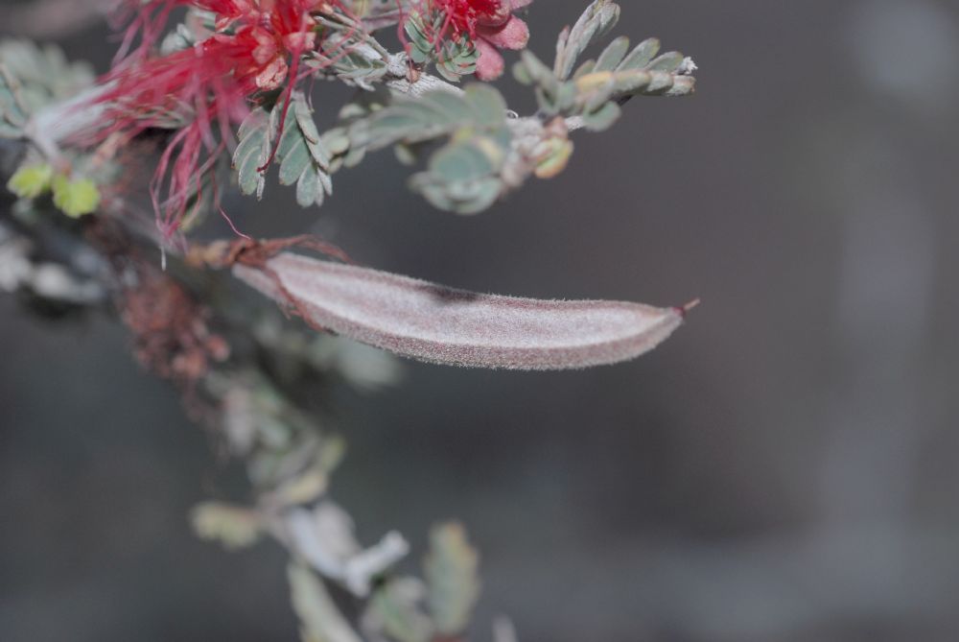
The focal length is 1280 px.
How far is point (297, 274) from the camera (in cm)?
14.3
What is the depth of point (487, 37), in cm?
13.4
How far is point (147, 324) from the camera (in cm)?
17.0
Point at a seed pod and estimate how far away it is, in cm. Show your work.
Pixel: (459, 318)
Edges: (233, 272), (670, 333)
Span in the image = √((670 - 233)² + (333 - 272)²) = 441 px
Real span ≈ 4.4 cm
Distance = focal length × real span / span in the image = 1280 × 4.4 / 441 = 12.8 cm
